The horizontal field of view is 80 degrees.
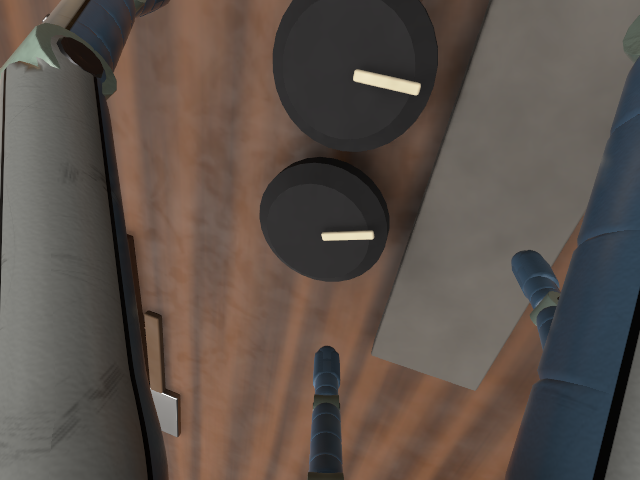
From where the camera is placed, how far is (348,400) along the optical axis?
397mm

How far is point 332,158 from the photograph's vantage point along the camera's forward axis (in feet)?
0.807

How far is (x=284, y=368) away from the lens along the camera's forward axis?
15.79 inches

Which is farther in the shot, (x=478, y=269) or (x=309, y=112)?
(x=478, y=269)

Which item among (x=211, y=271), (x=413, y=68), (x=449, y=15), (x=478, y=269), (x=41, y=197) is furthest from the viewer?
(x=211, y=271)

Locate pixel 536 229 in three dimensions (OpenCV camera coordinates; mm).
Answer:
(133, -6, 236)

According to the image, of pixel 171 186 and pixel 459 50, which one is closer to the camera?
pixel 459 50

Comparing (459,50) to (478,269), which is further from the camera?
(478,269)

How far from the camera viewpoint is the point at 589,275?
43mm

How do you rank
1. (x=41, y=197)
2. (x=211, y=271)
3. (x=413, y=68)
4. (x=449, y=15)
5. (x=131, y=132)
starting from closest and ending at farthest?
(x=41, y=197)
(x=413, y=68)
(x=449, y=15)
(x=131, y=132)
(x=211, y=271)

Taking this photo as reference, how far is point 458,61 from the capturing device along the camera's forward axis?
0.222 m

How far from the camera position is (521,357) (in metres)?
0.310

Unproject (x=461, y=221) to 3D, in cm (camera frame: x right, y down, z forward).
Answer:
(9.1, -1.2, 24.8)

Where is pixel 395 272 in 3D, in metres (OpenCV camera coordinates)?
(0.060, 0.026, 0.305)

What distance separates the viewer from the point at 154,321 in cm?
41.2

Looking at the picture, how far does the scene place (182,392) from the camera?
480 millimetres

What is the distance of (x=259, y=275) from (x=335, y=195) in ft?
0.470

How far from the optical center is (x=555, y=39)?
0.189 metres

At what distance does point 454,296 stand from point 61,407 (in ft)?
0.885

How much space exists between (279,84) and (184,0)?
10.0 centimetres

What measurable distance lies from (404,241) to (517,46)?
0.142 metres

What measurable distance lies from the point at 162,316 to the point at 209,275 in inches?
3.82

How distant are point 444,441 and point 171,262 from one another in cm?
32.4
